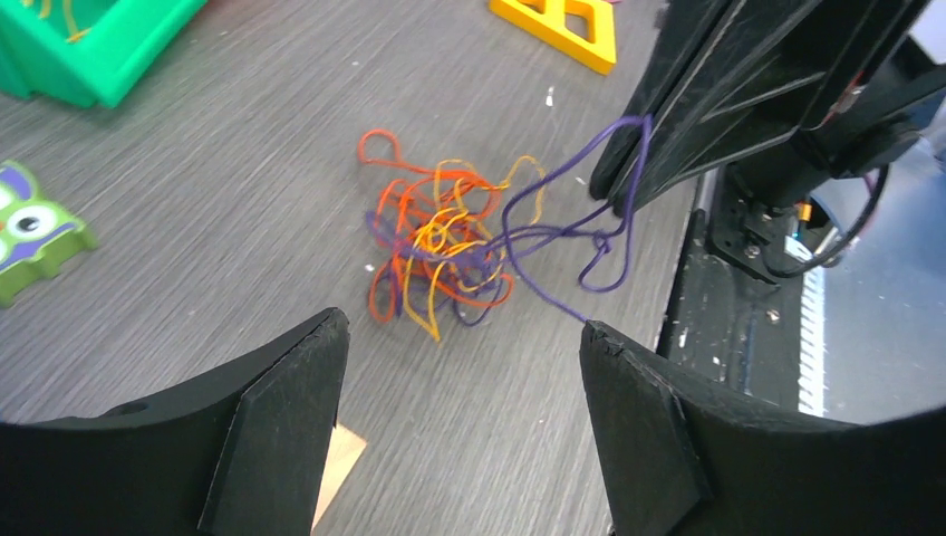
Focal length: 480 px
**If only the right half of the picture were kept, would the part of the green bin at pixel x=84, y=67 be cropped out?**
Yes

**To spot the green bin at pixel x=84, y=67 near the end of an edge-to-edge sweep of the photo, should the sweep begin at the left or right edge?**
Right

